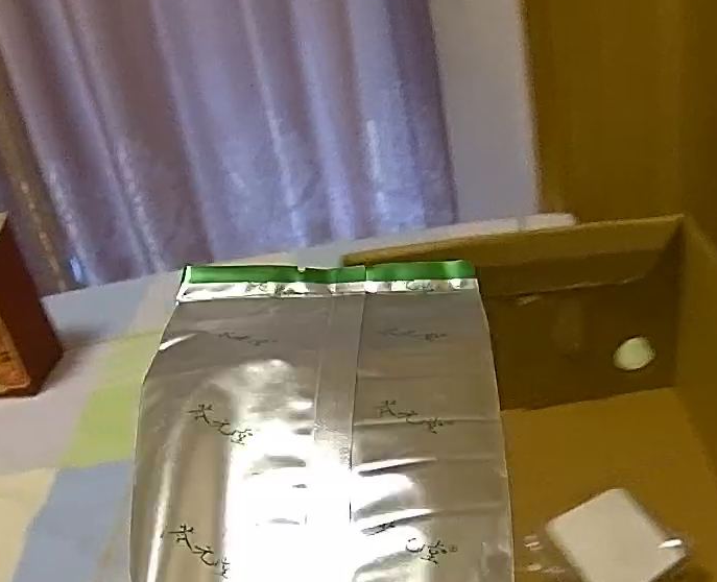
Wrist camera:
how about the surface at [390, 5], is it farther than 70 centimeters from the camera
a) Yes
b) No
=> a
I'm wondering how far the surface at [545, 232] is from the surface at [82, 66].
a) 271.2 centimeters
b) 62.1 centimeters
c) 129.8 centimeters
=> c
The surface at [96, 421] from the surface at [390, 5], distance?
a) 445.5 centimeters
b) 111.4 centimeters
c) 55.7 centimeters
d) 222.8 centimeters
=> b
